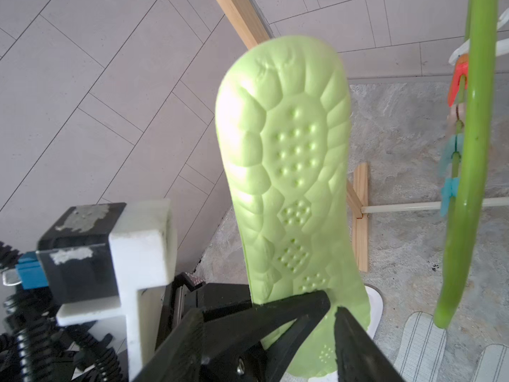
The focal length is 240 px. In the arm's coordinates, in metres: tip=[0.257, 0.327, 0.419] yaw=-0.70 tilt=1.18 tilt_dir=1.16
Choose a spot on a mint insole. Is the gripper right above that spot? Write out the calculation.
Mint insole: at (283, 100)
Where the gripper would land: (409, 355)
Gap right in the picture ≈ 0.031 m (as if seen from straight overhead; perspective puts the point's pixel left of the landing spot)
Gap up in the picture ≈ 0.068 m
Picture right, in the arm's axes = (cos(yaw), sin(yaw)) = (cos(-0.70), sin(-0.70)) = (0.765, -0.644)
Picture up, in the arm's axes = (-sin(yaw), cos(yaw)) = (0.644, 0.765)
Move = gap right × picture right + gap up × picture up = 0.031 × (0.765, -0.644) + 0.068 × (0.644, 0.765) = (0.068, 0.032) m
Target = tip + move = (0.257, 0.327) + (0.068, 0.032) = (0.325, 0.359) m
Length of the move = √(0.068² + 0.032²) = 0.075 m
Lined up (within 0.02 m)? 0.075 ≥ 0.02, so no
